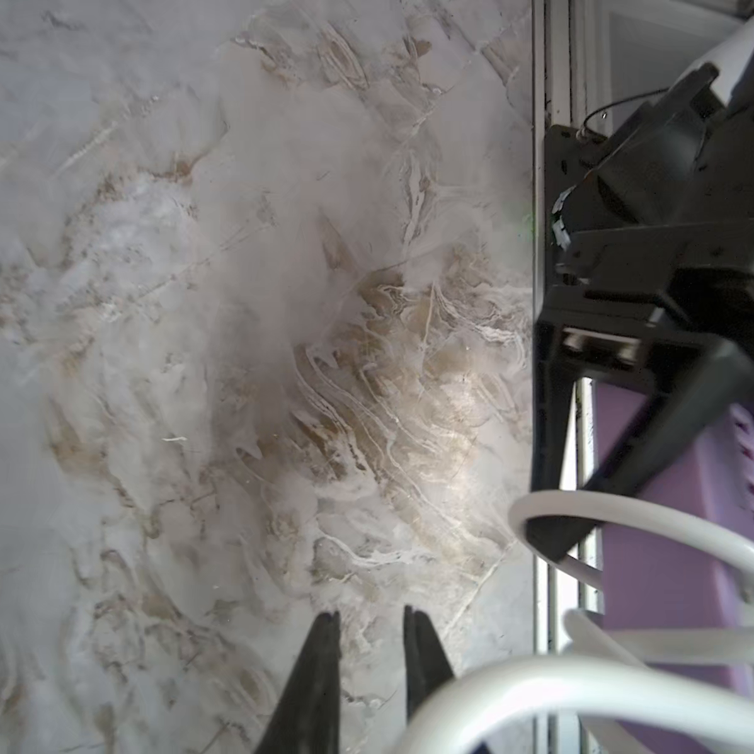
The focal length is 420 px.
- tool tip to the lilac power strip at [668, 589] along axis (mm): 18
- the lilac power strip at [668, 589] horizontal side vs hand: right
